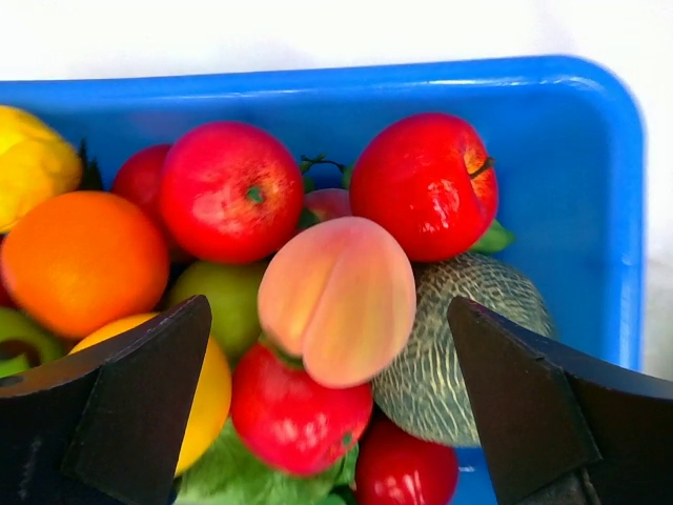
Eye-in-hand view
**depth from camera for the netted melon near (x=430, y=362)**
About 207 millimetres

**Pixel (x=111, y=285) — depth?**
About 198 millimetres

**As seen in the photo, which lies farther from the camera: pixel (x=335, y=148) or pixel (x=344, y=347)?**
Pixel (x=335, y=148)

**Distance, pixel (x=405, y=303) to the netted melon near (x=430, y=362)?**
About 45 millimetres

**please estimate depth for pixel (x=19, y=143)**
About 208 millimetres

